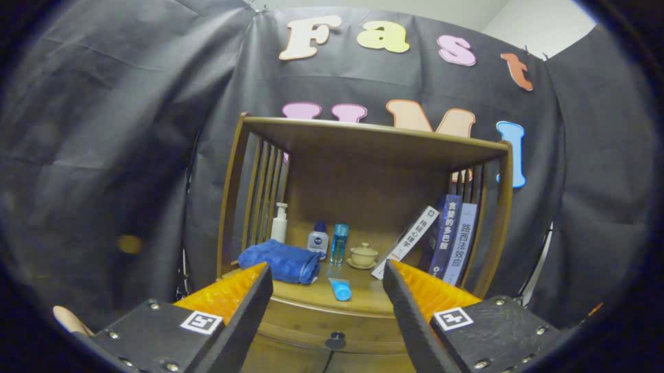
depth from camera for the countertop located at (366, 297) 416 millimeters
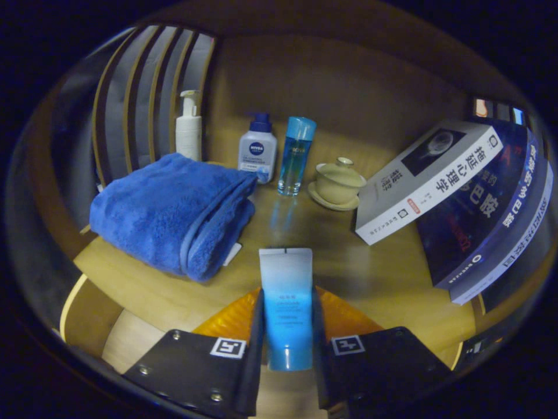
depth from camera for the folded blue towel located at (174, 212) 140 millimeters
